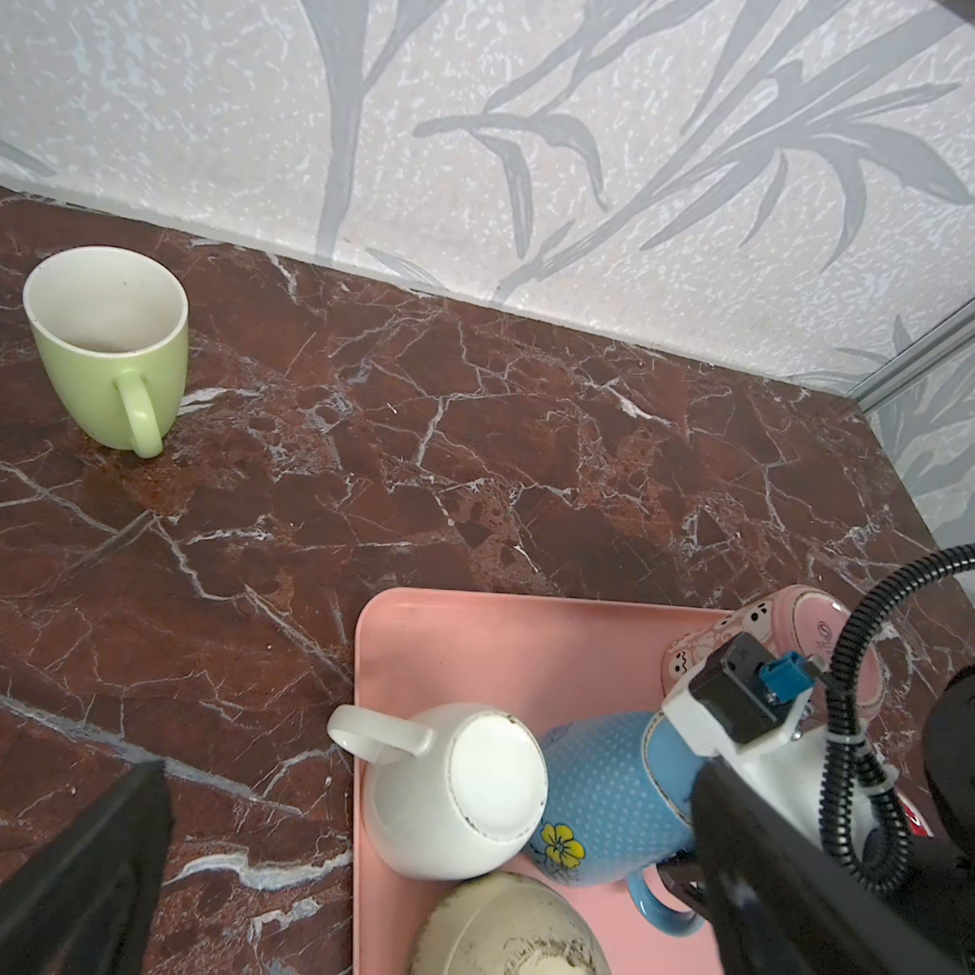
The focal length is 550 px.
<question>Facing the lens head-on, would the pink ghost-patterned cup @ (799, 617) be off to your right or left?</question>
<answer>Left.</answer>
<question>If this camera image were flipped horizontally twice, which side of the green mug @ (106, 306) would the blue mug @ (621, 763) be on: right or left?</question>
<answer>Right.</answer>
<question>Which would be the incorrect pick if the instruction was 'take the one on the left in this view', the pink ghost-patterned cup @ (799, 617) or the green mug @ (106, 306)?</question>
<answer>The pink ghost-patterned cup.</answer>
